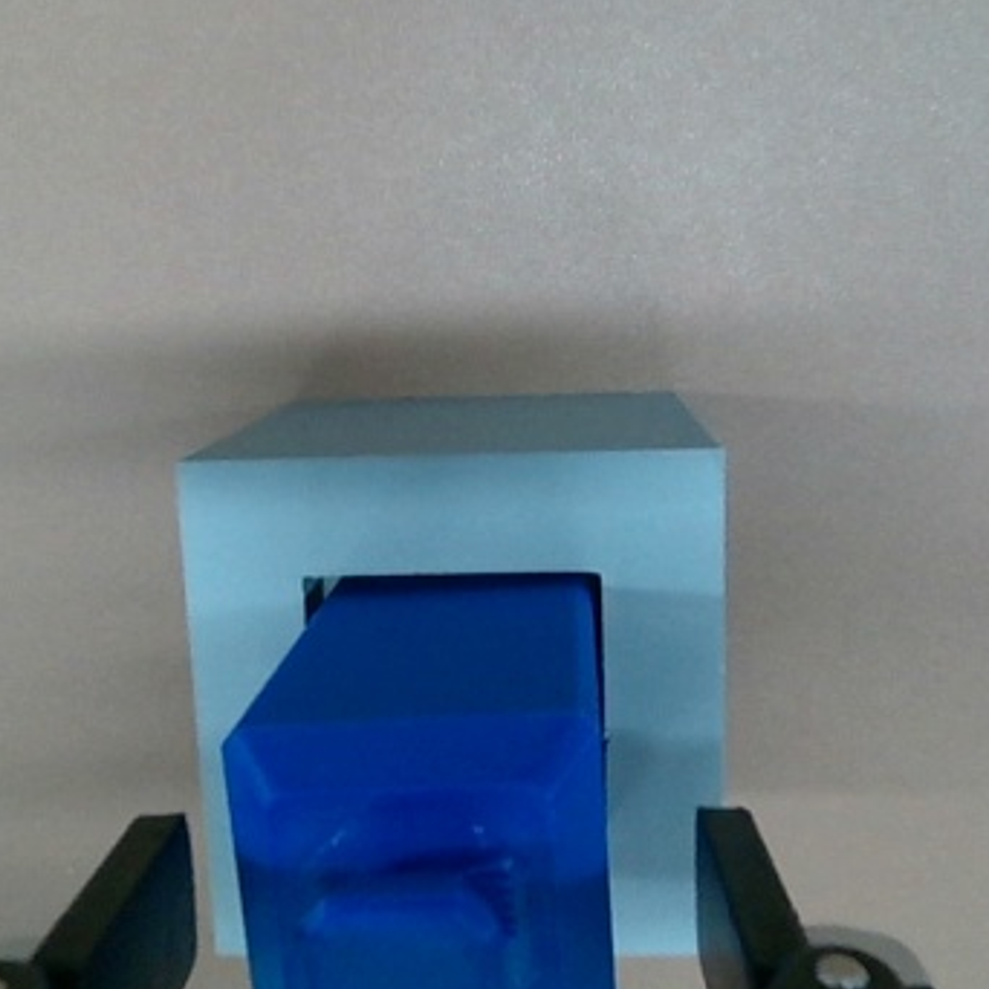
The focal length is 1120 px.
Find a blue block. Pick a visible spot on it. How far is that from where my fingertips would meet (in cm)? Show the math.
Where the fingertips would meet: at (452, 824), depth ≈ 15.5 cm
Blue block: at (414, 764), depth ≈ 13.1 cm
Forward = object depth − fingertip depth = 13.1 − 15.5 = -2.4 cm
Right of the fingertips ≈ -0.3 cm
Down from the fingertips ≈ -1.5 cm
Distance = √(forward² + right² + down²) = √((-2.4)² + (-0.3)² + (-1.5)²) = 2.8 cm
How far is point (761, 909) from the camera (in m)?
0.11
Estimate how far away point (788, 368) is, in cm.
25.8
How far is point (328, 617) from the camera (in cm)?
17.3
